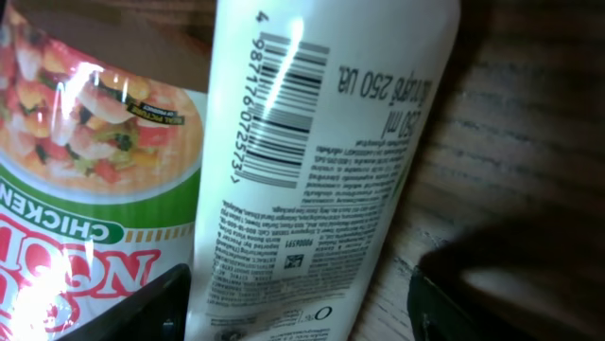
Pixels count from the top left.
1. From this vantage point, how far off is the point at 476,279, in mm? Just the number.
88
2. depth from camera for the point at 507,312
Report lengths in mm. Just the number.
84
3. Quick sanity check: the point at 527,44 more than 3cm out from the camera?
yes
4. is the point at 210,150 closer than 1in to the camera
no
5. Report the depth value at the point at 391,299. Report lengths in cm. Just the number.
10.6
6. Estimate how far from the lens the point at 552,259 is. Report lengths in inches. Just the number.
3.0
